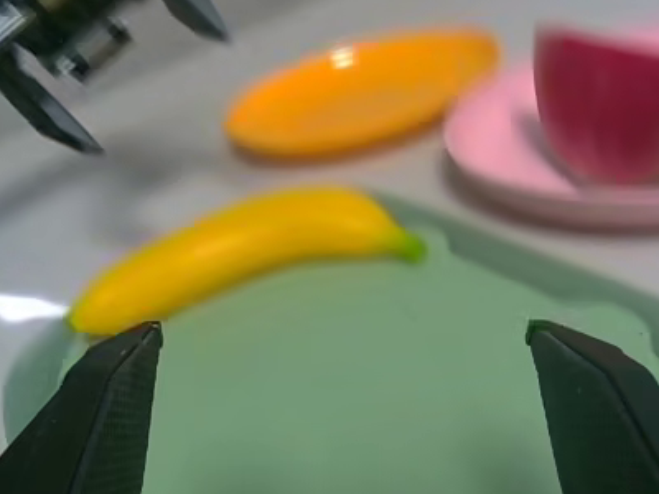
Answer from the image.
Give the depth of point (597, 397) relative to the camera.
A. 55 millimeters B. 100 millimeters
B. 100 millimeters
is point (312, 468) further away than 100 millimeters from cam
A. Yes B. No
A. Yes
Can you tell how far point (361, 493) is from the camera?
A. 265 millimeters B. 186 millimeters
B. 186 millimeters
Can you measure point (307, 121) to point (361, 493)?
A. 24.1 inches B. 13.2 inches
B. 13.2 inches
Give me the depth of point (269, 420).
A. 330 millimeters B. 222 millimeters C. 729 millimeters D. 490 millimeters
B. 222 millimeters
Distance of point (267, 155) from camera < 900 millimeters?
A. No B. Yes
B. Yes
